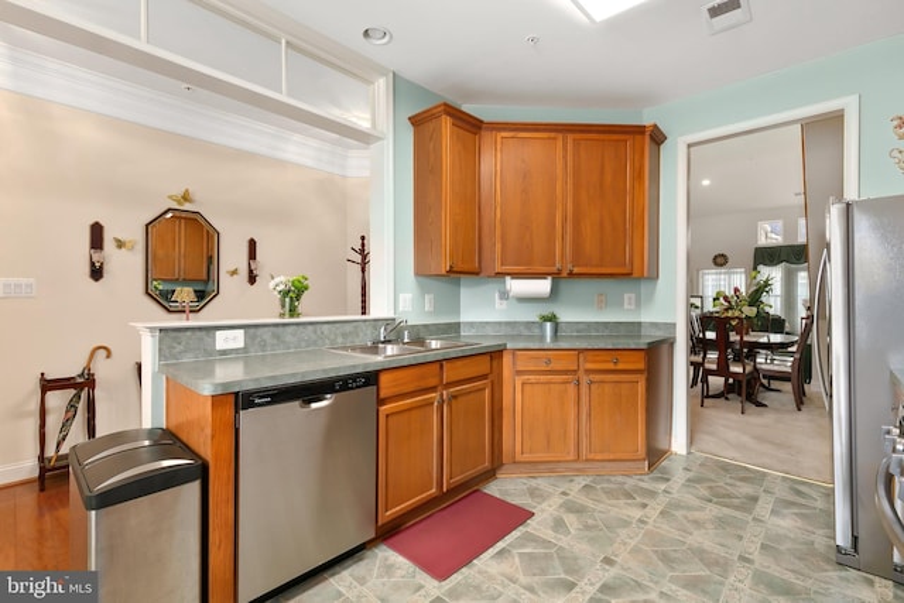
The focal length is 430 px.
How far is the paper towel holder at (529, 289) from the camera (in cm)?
313.7
